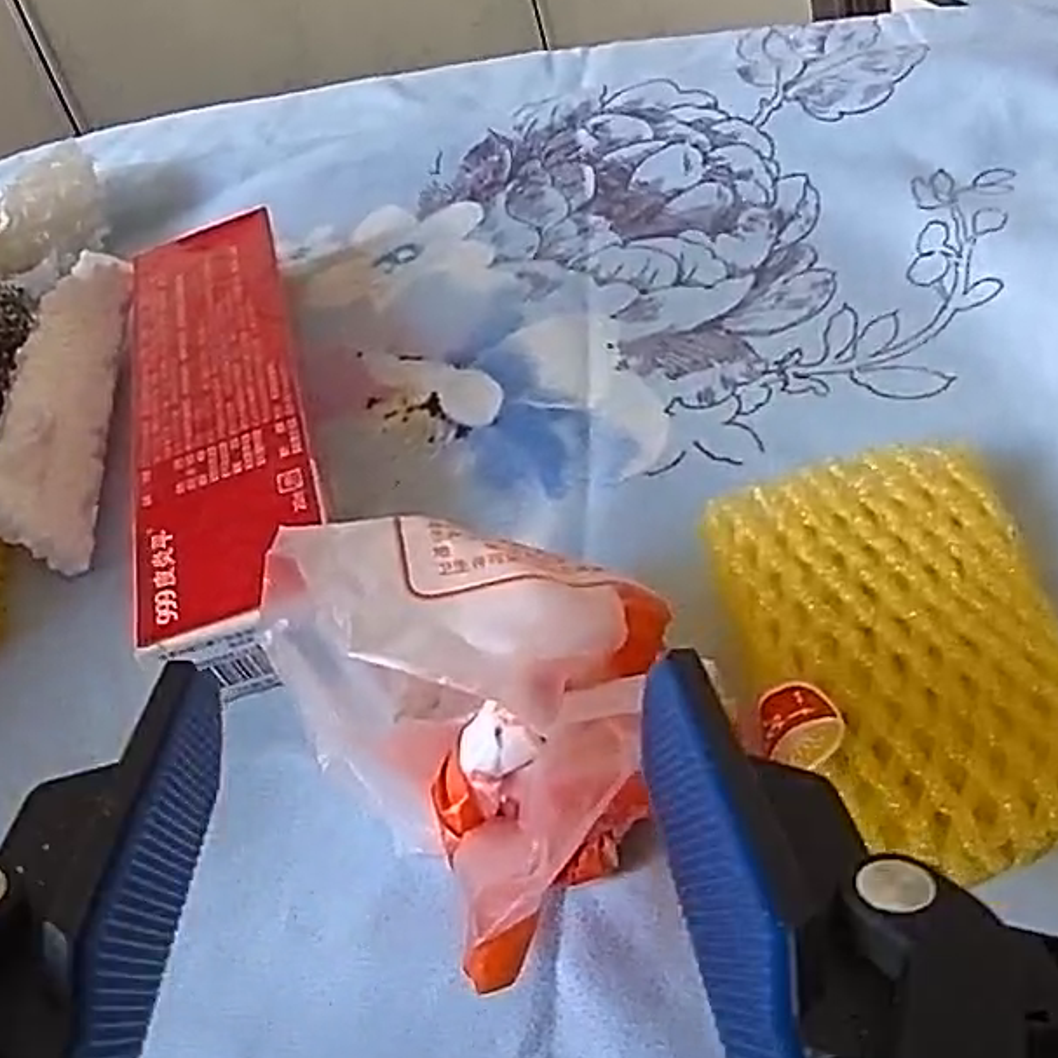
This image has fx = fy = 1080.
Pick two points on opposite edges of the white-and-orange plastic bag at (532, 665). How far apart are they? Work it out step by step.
Physical span ≈ 5.3 cm
Edges: (358, 783), (647, 588)
Span in pixels = √((647 - 358)² + (783 - 588)²) = 349 px
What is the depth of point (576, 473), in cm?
22.4
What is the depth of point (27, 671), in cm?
22.1
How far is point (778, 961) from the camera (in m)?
0.071
